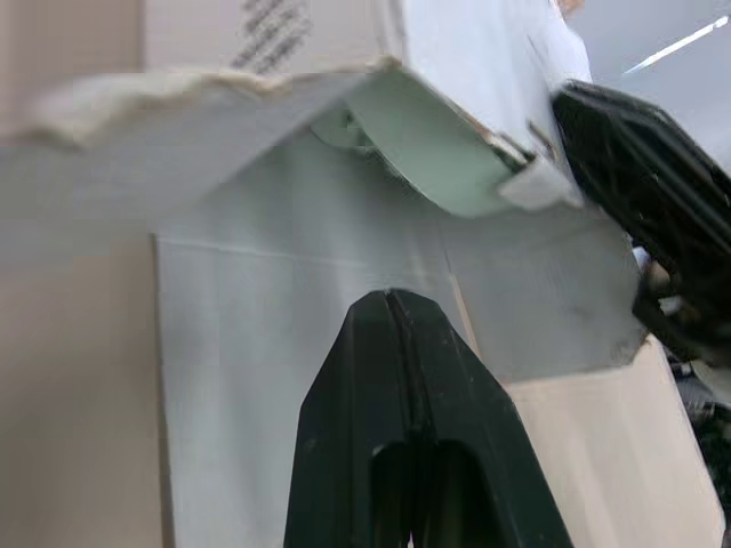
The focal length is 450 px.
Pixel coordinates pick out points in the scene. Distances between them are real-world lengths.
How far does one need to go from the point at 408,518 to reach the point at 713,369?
0.456ft

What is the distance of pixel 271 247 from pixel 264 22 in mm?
84

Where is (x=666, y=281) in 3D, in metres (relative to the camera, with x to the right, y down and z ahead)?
(0.099, 0.002, 0.146)

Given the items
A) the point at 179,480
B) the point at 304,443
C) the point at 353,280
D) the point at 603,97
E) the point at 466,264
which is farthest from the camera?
the point at 466,264

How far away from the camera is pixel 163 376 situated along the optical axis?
0.117 metres

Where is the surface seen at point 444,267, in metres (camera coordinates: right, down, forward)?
(0.041, -0.004, 0.234)

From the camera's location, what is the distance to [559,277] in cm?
19.4

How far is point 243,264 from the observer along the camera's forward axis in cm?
14.4

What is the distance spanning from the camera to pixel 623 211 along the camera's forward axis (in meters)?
0.140

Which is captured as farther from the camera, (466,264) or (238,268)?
(466,264)

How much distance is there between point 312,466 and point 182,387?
7.5 centimetres

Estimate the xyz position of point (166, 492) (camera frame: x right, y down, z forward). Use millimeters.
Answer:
(-48, 53, 110)

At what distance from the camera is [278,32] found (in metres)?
0.076

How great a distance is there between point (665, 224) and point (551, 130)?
45 millimetres

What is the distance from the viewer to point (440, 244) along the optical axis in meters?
0.234

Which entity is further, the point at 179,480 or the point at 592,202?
the point at 592,202

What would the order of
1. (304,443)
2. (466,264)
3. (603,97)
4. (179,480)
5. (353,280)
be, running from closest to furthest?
(304,443), (179,480), (603,97), (353,280), (466,264)

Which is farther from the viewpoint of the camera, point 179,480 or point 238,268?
point 238,268

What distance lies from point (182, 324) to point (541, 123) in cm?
11.8

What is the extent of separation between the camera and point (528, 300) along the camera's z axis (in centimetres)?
21.0

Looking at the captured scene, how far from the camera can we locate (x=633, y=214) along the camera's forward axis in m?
0.139

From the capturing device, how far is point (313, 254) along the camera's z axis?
16.7cm

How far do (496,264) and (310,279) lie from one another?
98mm
